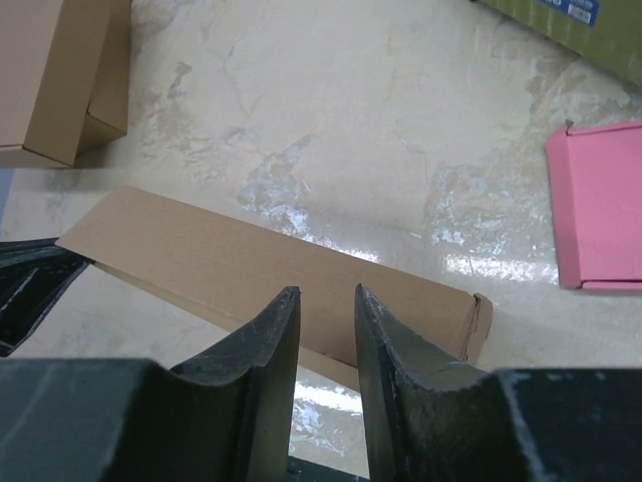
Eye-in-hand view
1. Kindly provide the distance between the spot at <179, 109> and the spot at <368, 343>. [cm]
approximately 54 centimeters
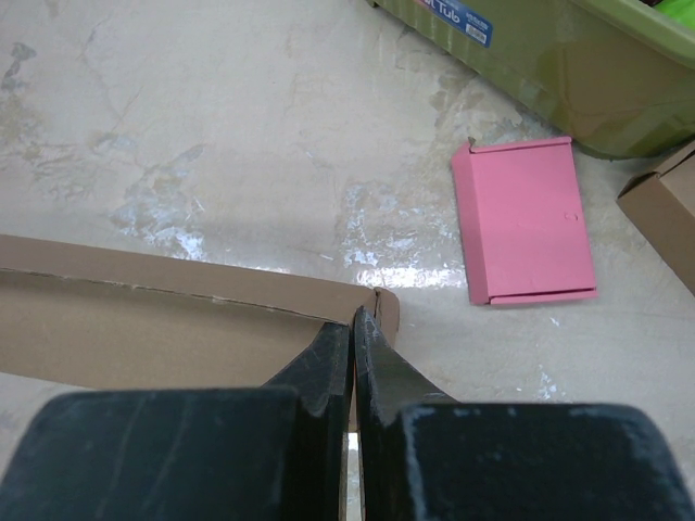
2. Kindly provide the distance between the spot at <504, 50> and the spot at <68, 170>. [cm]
approximately 42 centimeters
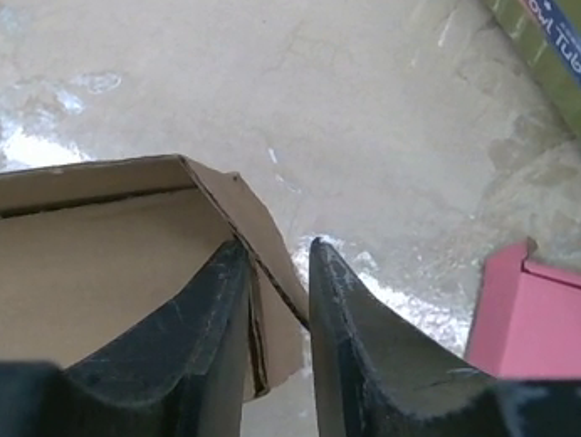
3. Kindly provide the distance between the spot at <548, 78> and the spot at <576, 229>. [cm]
approximately 8 centimeters
